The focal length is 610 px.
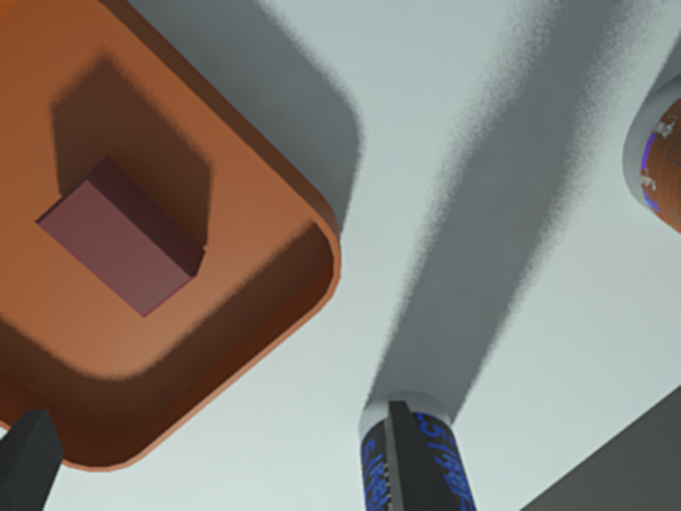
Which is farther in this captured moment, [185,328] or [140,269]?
[185,328]

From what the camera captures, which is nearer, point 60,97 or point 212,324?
point 60,97

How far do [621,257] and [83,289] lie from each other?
0.732 feet

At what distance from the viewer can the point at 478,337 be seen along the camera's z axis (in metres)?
0.27

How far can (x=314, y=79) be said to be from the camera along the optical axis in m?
0.22

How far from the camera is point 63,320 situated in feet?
0.83

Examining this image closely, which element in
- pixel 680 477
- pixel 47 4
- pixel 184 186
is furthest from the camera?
pixel 680 477

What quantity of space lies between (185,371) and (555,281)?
165 millimetres

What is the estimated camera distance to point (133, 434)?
0.28 meters

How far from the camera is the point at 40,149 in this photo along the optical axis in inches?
8.77

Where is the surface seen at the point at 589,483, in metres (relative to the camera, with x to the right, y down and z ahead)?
(0.127, 0.117, 0.311)

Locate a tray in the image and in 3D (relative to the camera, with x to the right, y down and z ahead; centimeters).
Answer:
(196, 177), at (-5.4, -2.9, 23.0)

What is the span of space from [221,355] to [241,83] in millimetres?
116

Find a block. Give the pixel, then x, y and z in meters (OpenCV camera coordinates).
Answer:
[124, 237], at (-0.075, -0.006, 0.213)

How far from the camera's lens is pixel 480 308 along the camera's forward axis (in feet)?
0.86

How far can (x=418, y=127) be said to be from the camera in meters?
0.23

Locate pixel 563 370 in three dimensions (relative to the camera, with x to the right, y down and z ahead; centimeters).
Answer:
(10.2, 5.3, 27.9)

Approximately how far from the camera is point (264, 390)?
0.910 feet

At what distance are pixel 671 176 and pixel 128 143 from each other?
0.622 ft
